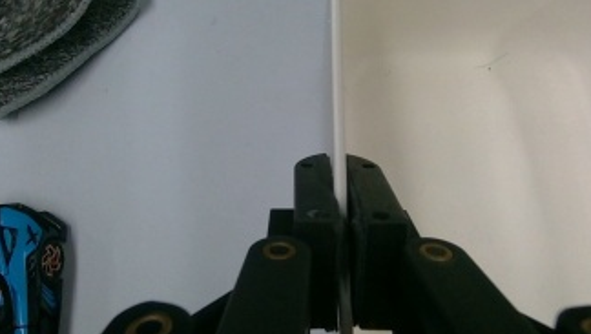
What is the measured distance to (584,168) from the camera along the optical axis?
0.22m

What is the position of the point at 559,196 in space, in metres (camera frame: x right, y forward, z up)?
(0.146, 0.220, -0.016)

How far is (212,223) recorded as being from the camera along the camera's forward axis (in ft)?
0.74

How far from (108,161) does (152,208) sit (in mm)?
40

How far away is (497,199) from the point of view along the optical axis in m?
0.22

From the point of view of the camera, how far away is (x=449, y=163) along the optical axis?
0.23 metres

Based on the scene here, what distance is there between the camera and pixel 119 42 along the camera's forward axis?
0.820ft

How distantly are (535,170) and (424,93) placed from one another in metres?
0.08

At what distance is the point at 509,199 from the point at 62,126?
0.26 m

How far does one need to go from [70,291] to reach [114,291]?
24 millimetres

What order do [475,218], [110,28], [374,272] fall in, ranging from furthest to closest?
[110,28] → [475,218] → [374,272]

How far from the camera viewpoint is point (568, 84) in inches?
9.09

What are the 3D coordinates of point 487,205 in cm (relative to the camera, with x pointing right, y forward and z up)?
(10.7, 22.1, -2.1)

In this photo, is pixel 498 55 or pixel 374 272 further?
pixel 498 55

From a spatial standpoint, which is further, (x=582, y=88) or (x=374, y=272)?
(x=582, y=88)

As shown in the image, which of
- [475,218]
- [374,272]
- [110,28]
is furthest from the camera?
[110,28]

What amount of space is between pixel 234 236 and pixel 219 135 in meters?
0.06

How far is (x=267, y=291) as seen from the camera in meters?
0.06

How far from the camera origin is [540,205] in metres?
0.22

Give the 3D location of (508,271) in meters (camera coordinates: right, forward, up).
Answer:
(0.113, 0.213, -0.055)

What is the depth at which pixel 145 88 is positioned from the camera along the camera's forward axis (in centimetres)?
24.3

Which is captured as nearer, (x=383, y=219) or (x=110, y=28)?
(x=383, y=219)

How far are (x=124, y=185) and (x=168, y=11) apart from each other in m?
0.12
